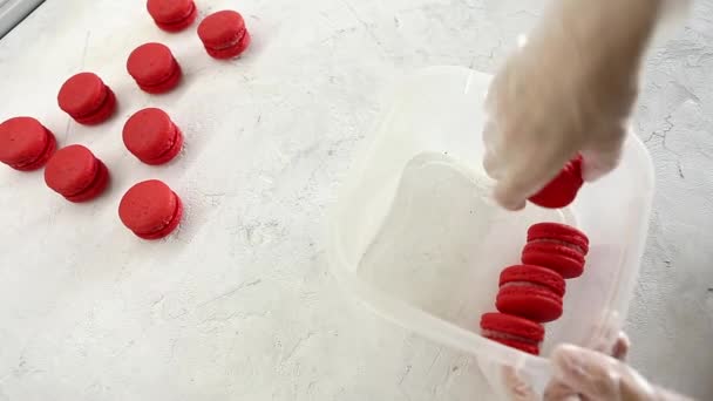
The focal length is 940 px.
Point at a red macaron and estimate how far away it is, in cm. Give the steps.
Position in the image: (556, 249)
Opposite edges: (528, 239), (584, 257)
Span in pixels = √((584 − 528)² + (257 − 239)²) = 59 px
Actual span ≈ 4.2 cm
Depth = focal length × actual span / span in pixels = 940 × 4.2 / 59 = 66.9 cm
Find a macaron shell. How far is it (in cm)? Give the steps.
Position in the image: (529, 303)
Opposite edges: (496, 298), (561, 308)
Span in pixels = √((561 − 496)² + (308 − 298)²) = 66 px
Actual span ≈ 4.5 cm
Depth = focal length × actual span / span in pixels = 940 × 4.5 / 66 = 64.1 cm
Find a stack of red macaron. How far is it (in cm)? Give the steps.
Position in the image: (536, 286)
Opposite edges: (503, 344), (570, 226)
Span in pixels = √((570 − 503)² + (344 − 226)²) = 136 px
Actual span ≈ 9.4 cm
Depth = focal length × actual span / span in pixels = 940 × 9.4 / 136 = 65.0 cm
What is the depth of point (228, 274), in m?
0.733
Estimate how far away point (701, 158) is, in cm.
74.0
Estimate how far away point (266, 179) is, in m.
0.767
